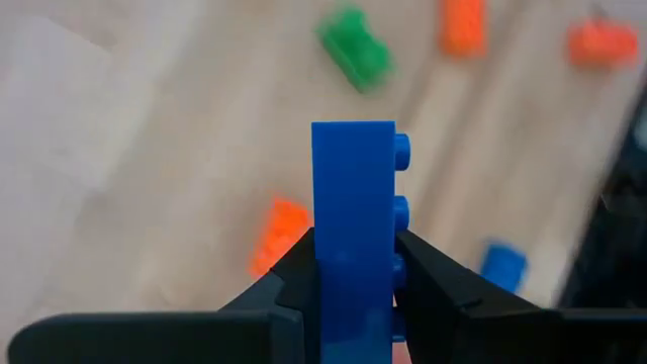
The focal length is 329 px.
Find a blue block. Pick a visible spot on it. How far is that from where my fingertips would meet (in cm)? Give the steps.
Where the fingertips would meet: pixel (357, 242), depth: about 11.0 cm
Blue block: pixel (352, 227), depth: about 8.1 cm
Ahead = object depth - fingertip depth = 8.1 - 11.0 = -2.9 cm
Right of the fingertips: about -0.4 cm
Down from the fingertips: about -0.9 cm
Total distance = sqrt(ahead^2 + right^2 + down^2) = sqrt((-2.9)^2 + (-0.4)^2 + (-0.9)^2) = 3.1 cm
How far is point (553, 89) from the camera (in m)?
0.331
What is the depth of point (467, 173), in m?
0.309
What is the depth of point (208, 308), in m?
0.260
